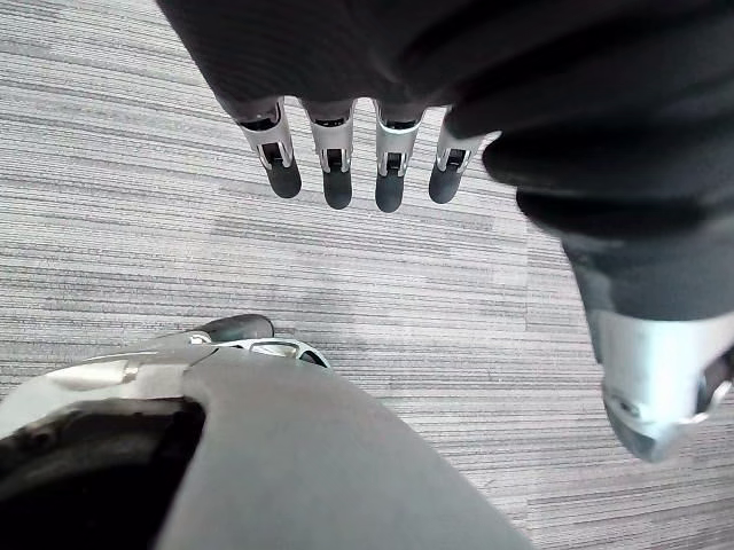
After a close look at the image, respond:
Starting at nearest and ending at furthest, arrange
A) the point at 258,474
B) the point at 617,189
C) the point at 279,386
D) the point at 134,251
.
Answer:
the point at 617,189 → the point at 258,474 → the point at 279,386 → the point at 134,251

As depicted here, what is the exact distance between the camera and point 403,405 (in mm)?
626

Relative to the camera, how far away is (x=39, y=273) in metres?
0.498

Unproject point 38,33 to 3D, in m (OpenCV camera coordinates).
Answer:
(-0.525, -0.387, 0.523)

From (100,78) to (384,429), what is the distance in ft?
2.334

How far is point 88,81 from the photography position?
534mm

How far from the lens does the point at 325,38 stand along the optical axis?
6.6cm

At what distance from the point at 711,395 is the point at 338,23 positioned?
4.70 inches

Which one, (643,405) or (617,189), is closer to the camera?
(617,189)

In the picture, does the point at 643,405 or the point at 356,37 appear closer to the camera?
the point at 356,37

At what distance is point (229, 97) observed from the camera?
0.087 metres

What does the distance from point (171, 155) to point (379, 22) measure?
61.5 centimetres

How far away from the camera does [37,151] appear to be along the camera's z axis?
509 mm

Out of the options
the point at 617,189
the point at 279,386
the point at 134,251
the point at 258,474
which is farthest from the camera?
the point at 134,251

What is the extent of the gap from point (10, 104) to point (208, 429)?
71.1cm

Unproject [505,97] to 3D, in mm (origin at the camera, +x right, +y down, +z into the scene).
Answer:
(23, -34, 64)

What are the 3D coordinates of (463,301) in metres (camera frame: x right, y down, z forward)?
(0.167, 0.033, 0.676)

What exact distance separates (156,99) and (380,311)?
0.501 metres

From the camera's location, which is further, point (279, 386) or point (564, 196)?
point (279, 386)

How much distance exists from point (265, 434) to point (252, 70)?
9.2 cm

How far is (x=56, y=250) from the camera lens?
0.505 m

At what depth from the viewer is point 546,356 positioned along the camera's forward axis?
2.370ft

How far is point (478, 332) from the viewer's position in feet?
2.232
